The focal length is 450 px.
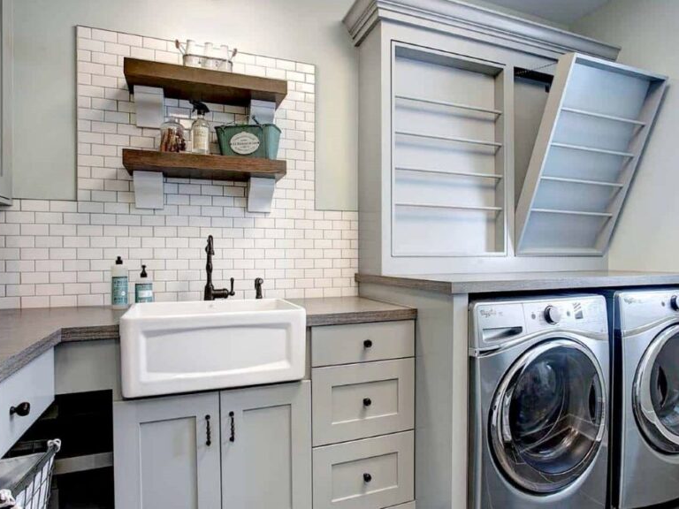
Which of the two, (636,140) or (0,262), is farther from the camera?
(636,140)

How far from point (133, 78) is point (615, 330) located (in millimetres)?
2367

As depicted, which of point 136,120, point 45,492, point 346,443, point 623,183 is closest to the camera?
point 45,492

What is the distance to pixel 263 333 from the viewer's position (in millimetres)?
1671

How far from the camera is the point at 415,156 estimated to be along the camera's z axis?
7.98ft

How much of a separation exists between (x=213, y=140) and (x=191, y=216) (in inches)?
15.6

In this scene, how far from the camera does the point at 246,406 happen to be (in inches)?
66.7

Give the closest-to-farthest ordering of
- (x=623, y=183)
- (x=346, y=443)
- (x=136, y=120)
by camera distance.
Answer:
(x=346, y=443)
(x=136, y=120)
(x=623, y=183)

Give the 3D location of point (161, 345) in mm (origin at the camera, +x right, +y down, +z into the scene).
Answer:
(-597, 306, 1566)

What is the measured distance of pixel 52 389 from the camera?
154 centimetres

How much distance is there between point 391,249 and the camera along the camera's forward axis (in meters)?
2.31

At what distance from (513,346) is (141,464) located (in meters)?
1.39

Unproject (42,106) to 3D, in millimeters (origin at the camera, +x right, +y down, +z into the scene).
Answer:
(-1293, -649, 2065)

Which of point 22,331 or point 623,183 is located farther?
point 623,183

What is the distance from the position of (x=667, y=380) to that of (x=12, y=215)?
3.04 metres

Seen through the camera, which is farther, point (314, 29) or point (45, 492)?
point (314, 29)

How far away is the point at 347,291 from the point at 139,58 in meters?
1.52

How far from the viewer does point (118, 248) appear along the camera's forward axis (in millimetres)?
2168

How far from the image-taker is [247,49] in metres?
2.34

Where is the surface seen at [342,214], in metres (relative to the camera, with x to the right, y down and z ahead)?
(0.02, -0.23, 2.53)

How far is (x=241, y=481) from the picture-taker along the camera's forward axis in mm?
1702

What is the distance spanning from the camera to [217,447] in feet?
5.47

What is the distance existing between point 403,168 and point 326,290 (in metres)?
0.78
